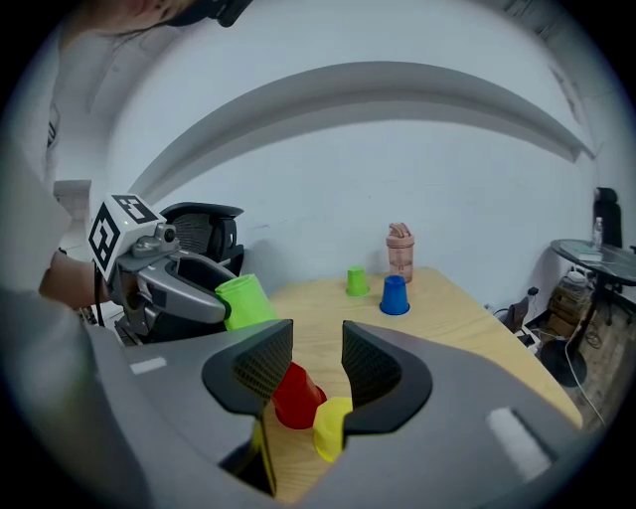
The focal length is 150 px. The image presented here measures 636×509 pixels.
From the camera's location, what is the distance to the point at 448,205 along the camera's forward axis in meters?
0.472

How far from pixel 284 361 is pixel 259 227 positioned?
60.4cm

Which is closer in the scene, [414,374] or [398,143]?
[414,374]

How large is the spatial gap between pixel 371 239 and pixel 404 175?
0.906 feet

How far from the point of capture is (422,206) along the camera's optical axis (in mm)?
494

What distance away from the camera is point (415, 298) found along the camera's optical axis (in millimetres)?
340

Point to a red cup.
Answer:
[294,397]

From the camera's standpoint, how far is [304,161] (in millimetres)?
534

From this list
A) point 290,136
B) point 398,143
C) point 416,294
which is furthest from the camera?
point 290,136

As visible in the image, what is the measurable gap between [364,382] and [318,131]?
69.4 cm

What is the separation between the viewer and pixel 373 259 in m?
0.568

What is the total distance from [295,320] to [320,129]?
67.0cm

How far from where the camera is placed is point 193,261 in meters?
0.164

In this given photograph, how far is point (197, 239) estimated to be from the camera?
33.7 cm

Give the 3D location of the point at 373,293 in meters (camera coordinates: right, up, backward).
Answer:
(0.158, -0.128, -0.415)

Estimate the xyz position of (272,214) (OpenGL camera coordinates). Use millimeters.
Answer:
(-191, 149, -599)

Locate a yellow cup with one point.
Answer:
(332, 427)

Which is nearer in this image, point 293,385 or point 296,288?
point 293,385

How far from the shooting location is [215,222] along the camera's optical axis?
13.96 inches
